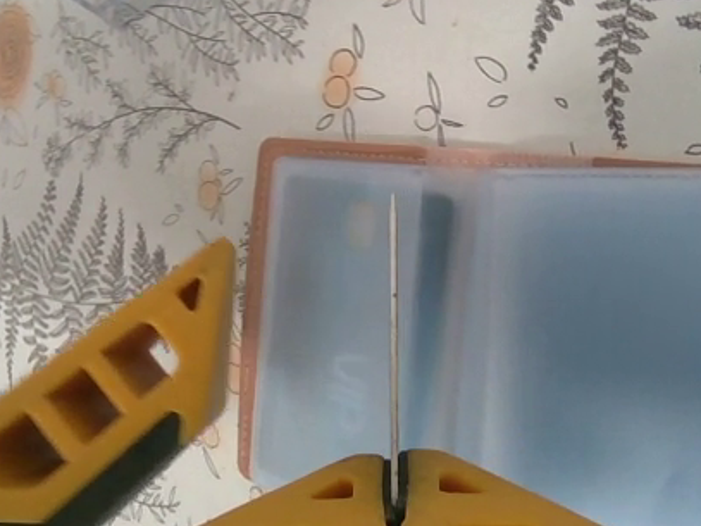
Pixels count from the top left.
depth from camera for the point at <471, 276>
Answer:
Looks like 156 mm.
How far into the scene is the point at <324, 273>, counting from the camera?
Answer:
Roughly 184 mm.
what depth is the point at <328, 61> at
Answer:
Roughly 191 mm from the viewpoint.
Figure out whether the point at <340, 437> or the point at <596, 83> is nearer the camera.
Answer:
The point at <596, 83> is closest.
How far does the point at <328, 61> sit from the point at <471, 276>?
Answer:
My estimate is 78 mm.
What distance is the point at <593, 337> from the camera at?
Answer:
About 138 mm from the camera.
